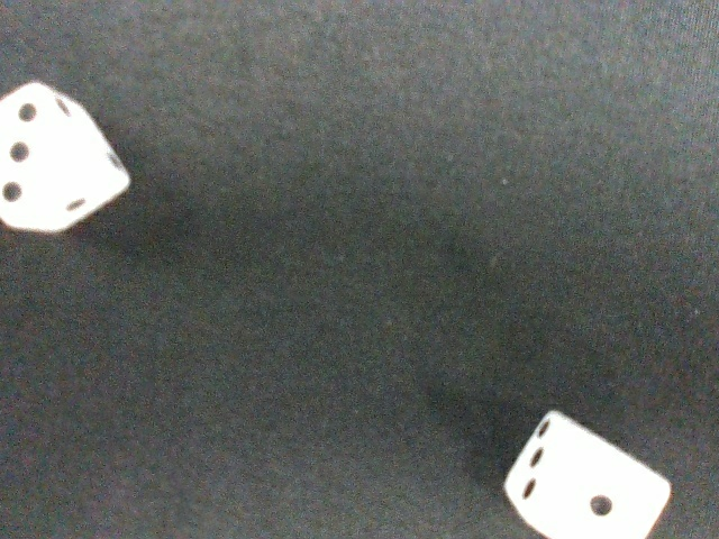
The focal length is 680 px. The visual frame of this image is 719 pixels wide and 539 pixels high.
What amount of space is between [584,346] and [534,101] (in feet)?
0.13

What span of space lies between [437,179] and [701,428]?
5.9cm

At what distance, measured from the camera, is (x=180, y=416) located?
11.3 cm

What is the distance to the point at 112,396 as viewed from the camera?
114 mm

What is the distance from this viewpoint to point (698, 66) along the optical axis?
4.41 inches

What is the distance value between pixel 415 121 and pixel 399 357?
0.04m

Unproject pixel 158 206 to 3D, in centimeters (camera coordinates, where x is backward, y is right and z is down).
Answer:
(-11.4, -3.3, -1.1)

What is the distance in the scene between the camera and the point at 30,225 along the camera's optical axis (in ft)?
0.34

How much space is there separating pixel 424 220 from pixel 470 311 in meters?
0.02

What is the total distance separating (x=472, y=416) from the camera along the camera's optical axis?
0.11m

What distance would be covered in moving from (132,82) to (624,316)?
0.293ft

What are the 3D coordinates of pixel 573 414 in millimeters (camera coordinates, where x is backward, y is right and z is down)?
(-112, 35, 24)

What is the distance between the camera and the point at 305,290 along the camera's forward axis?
0.11m

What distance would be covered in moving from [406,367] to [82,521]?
5.9 cm

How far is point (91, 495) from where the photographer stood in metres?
0.11

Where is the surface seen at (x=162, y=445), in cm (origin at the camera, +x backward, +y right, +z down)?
(-11.4, -3.3, 2.9)

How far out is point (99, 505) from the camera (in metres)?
0.11

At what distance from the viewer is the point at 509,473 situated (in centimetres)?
11.2
